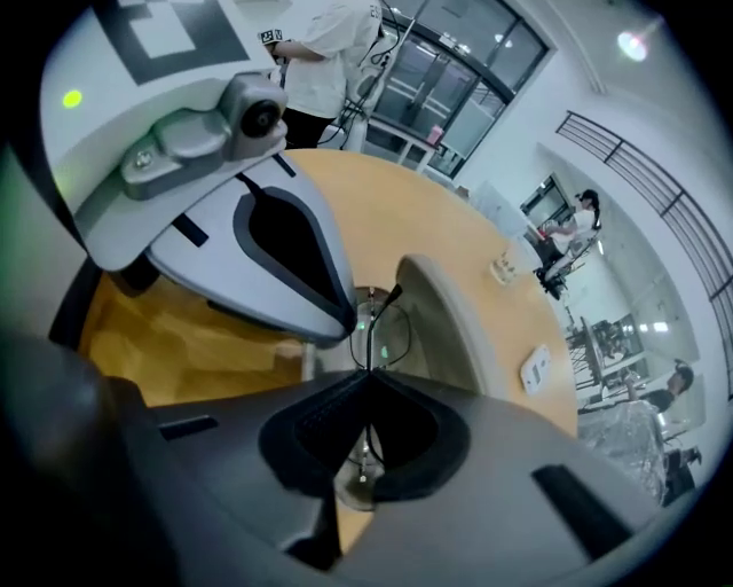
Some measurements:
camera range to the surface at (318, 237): 10.9cm
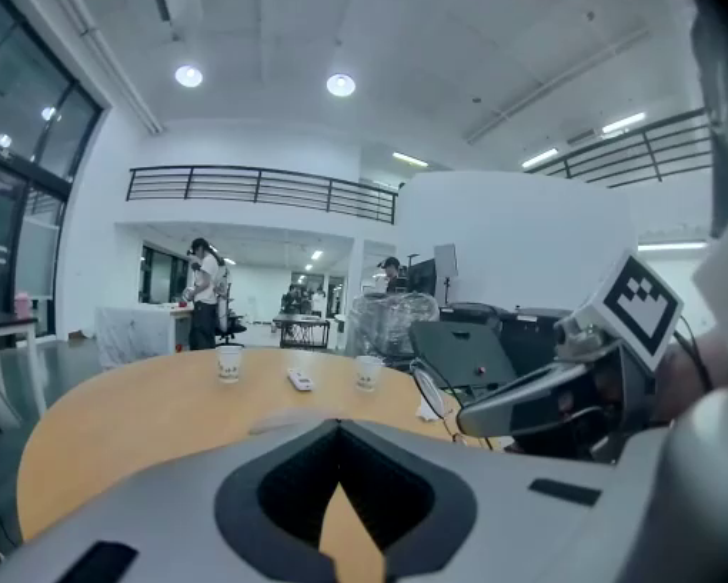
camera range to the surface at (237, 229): 370.2cm
